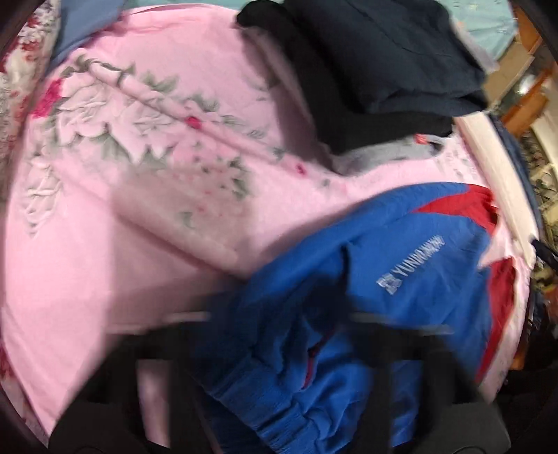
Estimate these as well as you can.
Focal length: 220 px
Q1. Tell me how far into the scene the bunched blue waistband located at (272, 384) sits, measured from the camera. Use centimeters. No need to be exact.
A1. Around 9 centimeters.

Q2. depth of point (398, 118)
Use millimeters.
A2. Around 116 millimeters.

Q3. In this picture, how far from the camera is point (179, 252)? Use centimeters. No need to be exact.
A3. Its depth is about 12 centimeters.

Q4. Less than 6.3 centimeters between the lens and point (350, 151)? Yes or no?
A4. no

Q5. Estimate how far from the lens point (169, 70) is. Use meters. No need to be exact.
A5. It's about 0.15 meters away.

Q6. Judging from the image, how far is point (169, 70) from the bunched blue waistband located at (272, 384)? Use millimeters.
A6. Just about 262 millimeters.

